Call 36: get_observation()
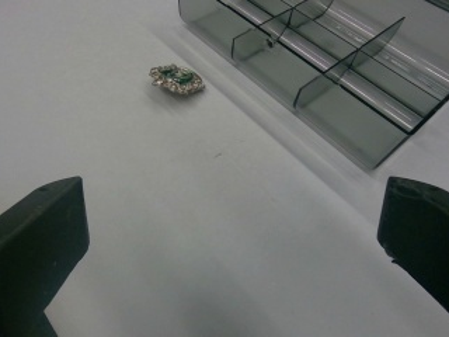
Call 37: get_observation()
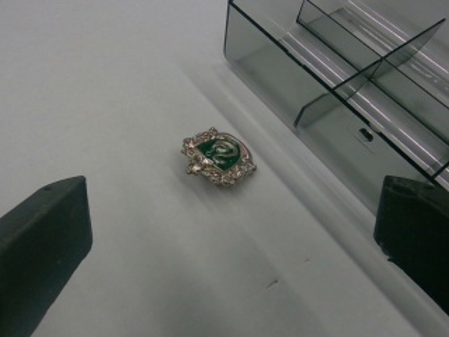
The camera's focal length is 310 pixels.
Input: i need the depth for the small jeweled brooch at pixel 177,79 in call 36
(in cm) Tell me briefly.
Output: About 20.4 cm.
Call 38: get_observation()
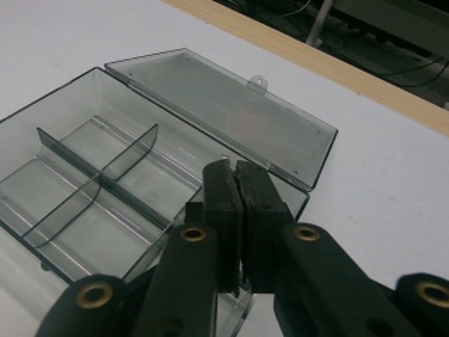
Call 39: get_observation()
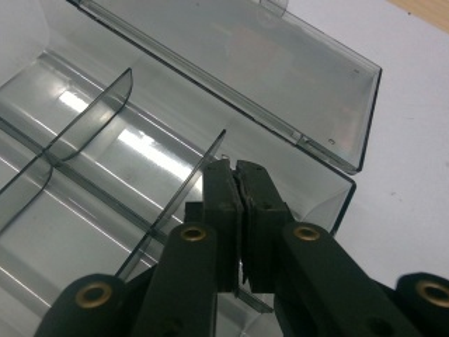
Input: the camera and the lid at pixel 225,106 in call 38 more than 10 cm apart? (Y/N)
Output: Y.
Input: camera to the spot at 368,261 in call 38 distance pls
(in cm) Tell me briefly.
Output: Roughly 22.7 cm from the viewpoint.
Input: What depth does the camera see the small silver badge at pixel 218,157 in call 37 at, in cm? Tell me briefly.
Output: The camera is 14.8 cm from the small silver badge at pixel 218,157 in call 37.
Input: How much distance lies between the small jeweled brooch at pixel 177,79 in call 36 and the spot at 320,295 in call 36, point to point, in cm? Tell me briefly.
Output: They're about 15.5 cm apart.
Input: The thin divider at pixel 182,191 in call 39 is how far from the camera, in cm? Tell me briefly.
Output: Looks like 14.2 cm.
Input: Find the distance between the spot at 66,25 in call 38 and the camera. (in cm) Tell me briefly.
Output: About 32.4 cm from the camera.
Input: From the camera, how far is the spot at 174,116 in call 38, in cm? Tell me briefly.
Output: I'd estimate 21.8 cm.
